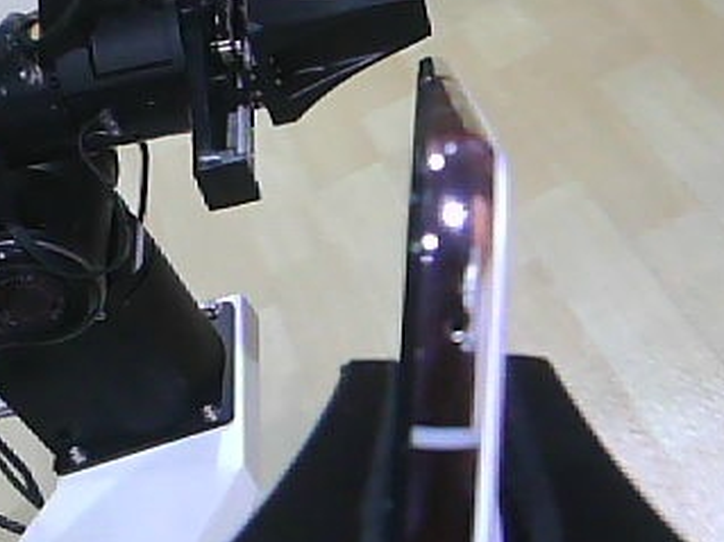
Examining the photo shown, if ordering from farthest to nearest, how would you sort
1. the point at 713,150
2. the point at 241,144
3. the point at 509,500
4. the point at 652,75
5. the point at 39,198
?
the point at 652,75 > the point at 713,150 > the point at 39,198 > the point at 241,144 > the point at 509,500

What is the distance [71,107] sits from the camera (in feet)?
1.40

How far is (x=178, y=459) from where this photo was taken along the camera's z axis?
51.5cm

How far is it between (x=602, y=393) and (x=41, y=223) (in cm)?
107.2

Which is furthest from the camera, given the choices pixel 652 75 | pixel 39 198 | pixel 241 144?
pixel 652 75

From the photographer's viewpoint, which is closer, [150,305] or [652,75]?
[150,305]

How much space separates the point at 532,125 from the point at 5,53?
4.697 feet

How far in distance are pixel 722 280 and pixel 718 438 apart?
24.3cm

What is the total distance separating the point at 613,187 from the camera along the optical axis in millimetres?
1639

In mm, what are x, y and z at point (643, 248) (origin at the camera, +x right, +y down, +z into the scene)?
(392, -31, 1543)

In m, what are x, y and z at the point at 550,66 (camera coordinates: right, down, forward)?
(0.322, -0.349, 1.878)

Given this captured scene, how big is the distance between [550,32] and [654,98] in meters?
0.28

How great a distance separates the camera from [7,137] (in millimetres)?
435

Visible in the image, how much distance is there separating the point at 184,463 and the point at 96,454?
0.163 feet

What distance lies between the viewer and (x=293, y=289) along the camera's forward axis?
172.7 centimetres

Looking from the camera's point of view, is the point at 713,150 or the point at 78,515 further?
the point at 713,150

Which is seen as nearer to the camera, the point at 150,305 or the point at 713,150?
the point at 150,305

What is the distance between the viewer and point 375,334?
1.61 meters

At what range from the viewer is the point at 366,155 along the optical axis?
188.3cm

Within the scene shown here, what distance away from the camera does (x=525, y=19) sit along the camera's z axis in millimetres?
1994

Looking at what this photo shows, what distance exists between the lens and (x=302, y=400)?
5.163ft

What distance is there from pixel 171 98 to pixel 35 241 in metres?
0.07

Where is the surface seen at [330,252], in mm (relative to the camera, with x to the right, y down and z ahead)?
(-48, -29, 1753)
